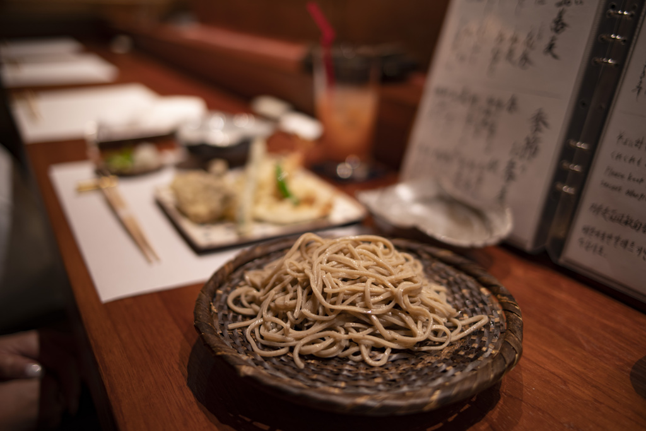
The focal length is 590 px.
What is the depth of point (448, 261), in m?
0.453
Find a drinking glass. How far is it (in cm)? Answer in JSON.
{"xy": [346, 109], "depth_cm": 69.0}
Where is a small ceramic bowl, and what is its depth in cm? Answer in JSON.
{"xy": [223, 135], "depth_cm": 76.4}
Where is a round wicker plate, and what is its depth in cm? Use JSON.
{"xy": [359, 377], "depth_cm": 36.1}
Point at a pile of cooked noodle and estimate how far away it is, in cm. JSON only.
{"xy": [345, 303], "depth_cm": 39.6}
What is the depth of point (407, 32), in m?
0.875
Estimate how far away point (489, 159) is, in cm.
54.5
